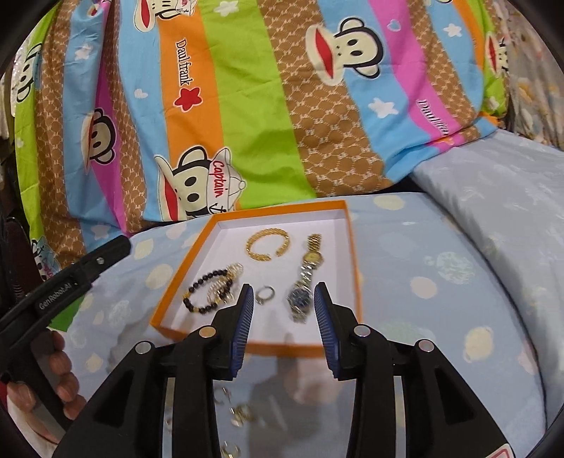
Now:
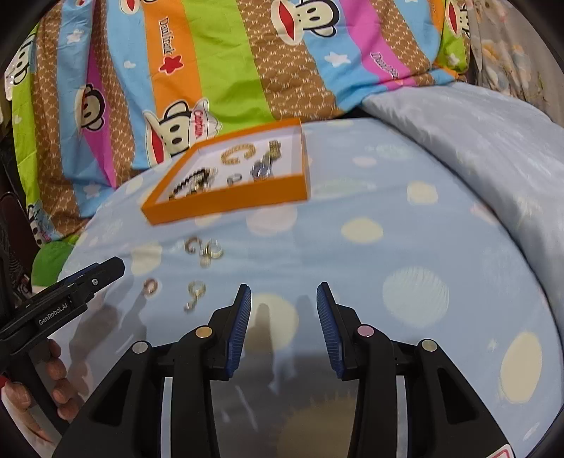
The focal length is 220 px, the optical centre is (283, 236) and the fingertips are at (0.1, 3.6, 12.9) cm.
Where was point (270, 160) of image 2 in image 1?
[310, 269]
